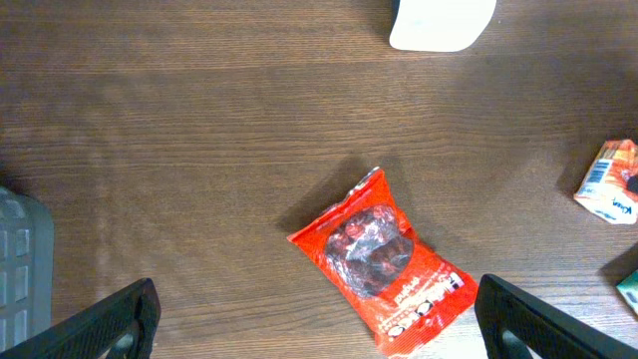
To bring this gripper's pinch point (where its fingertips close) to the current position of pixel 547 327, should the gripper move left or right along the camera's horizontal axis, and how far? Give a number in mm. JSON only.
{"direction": "right", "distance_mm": 49}

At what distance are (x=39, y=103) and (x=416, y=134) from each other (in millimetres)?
400

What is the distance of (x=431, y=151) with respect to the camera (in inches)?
13.81

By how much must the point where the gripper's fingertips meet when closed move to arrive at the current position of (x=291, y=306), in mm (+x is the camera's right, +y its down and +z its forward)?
(-29, 95, 235)

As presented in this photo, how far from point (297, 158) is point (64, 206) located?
24.4 centimetres

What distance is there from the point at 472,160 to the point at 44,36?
1.571 ft

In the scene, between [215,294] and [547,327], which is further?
[215,294]

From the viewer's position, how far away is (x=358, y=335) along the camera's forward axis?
0.331 meters

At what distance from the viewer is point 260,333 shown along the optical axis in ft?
1.072

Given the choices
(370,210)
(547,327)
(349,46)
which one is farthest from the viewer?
(349,46)

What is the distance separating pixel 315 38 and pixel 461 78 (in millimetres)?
168

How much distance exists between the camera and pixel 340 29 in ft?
1.173

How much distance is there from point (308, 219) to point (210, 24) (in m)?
0.238

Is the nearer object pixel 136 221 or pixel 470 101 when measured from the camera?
pixel 136 221

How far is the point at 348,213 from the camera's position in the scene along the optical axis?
1.023 feet

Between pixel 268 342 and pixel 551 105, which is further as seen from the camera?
pixel 551 105

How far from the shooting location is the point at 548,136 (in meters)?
0.358

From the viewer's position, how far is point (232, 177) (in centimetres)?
33.9

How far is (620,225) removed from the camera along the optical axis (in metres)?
0.353

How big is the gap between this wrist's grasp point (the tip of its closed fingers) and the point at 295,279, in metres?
0.249

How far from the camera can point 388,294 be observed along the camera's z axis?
30.2 cm

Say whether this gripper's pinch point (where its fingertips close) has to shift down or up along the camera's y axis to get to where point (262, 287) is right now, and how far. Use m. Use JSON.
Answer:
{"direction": "down", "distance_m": 0.076}

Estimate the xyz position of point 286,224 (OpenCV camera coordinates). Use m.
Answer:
(-0.035, 0.046, 0.337)

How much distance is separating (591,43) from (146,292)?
1.624 ft

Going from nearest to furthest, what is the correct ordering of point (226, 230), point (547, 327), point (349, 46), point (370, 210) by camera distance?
1. point (547, 327)
2. point (370, 210)
3. point (226, 230)
4. point (349, 46)

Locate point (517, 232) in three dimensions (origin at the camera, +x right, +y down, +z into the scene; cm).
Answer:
(21.4, 5.7, 34.8)

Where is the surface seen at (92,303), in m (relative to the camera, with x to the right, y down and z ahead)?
(-0.229, 0.124, 0.321)
